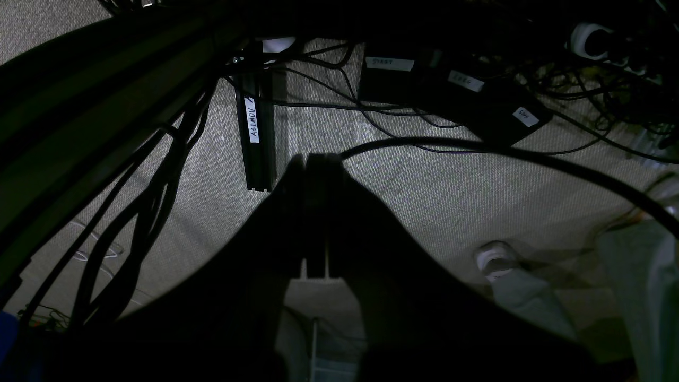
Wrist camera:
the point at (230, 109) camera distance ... 0.59 meters
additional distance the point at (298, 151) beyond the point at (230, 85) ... 0.11 meters
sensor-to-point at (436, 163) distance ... 0.66 meters
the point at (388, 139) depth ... 0.64 meters
